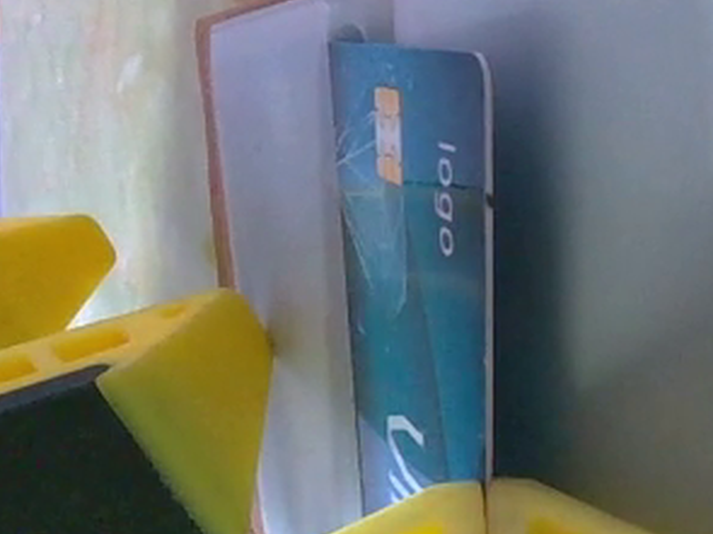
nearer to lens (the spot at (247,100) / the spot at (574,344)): the spot at (574,344)
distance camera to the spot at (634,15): 0.085m
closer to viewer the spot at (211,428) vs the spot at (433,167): the spot at (433,167)
